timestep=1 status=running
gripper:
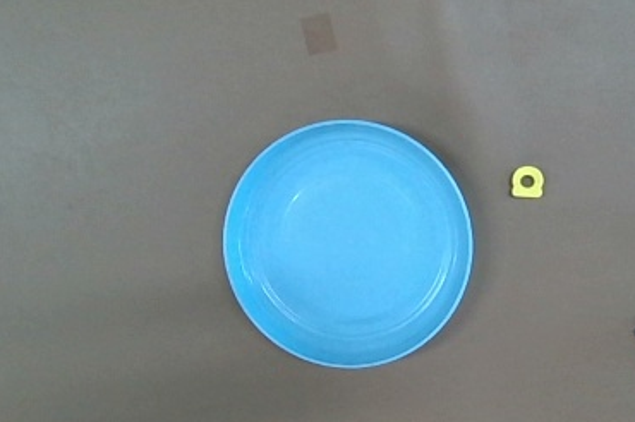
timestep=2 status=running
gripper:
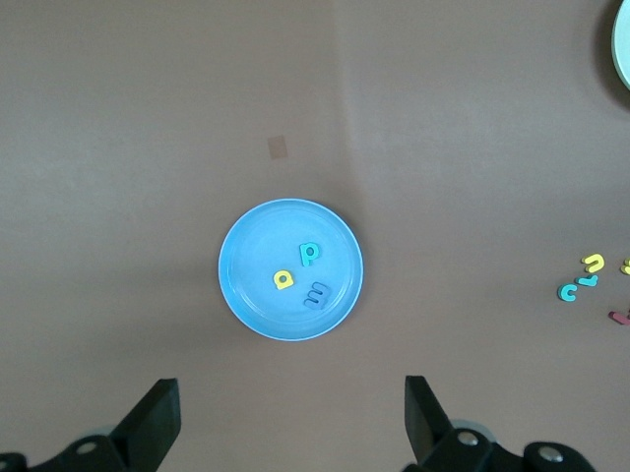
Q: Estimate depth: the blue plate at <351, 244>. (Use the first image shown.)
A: Looks like 54.4 cm.
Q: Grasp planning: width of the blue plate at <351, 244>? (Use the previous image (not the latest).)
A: It measures about 19.8 cm.
